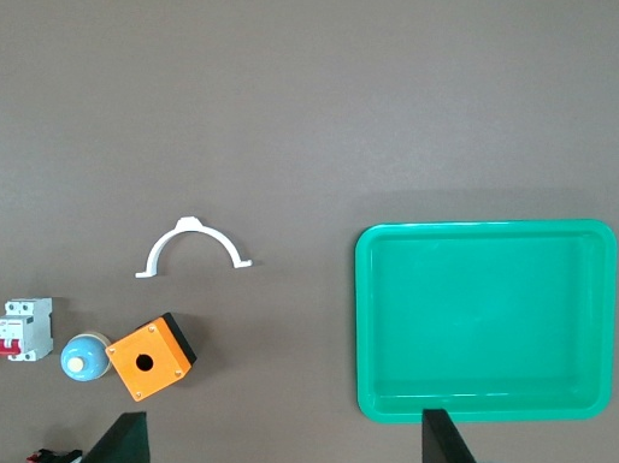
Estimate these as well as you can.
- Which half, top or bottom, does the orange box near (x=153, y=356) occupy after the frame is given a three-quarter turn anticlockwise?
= top
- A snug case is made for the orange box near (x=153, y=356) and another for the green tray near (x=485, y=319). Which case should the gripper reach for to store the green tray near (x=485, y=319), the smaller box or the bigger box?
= the bigger box
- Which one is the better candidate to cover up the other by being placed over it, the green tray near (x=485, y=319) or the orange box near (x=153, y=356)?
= the green tray
